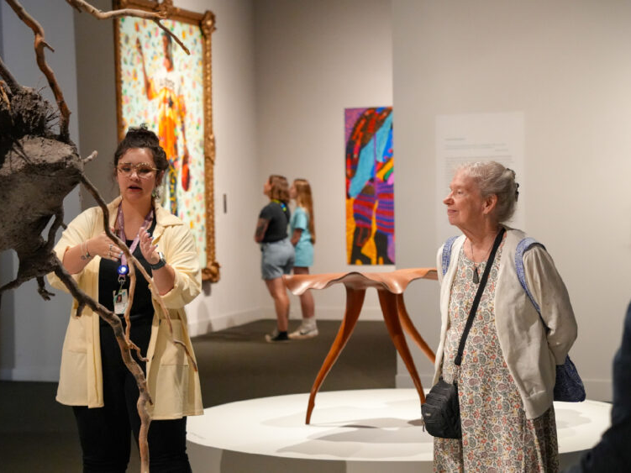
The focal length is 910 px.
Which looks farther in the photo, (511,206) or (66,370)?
(511,206)

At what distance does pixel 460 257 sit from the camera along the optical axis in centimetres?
316

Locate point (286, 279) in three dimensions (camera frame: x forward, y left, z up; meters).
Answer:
(4.33, 0.14, -0.20)

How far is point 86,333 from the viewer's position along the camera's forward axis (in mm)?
2632

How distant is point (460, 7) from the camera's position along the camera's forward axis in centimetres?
606

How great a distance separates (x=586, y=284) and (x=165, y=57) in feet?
15.8

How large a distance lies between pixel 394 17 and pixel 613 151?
66.6 inches

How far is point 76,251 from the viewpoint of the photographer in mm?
2519

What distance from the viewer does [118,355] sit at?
104 inches

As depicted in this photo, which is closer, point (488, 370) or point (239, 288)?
point (488, 370)

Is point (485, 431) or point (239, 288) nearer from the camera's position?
point (485, 431)

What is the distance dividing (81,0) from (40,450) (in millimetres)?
4129

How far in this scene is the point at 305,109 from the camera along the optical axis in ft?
36.8

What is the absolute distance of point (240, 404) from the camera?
16.6 ft

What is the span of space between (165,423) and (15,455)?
2485mm

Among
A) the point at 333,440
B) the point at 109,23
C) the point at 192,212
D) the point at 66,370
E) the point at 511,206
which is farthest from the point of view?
the point at 192,212

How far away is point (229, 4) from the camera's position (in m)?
10.6

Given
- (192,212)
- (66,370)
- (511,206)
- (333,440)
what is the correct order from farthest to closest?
(192,212)
(333,440)
(511,206)
(66,370)

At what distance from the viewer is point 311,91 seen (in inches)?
441

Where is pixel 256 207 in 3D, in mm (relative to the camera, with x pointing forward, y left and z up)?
(11312, 736, 368)

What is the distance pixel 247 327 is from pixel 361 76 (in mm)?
3327

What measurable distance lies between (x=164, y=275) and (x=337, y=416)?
2.41 m

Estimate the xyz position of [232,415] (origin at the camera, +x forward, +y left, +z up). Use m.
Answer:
(4.72, 0.43, -0.93)
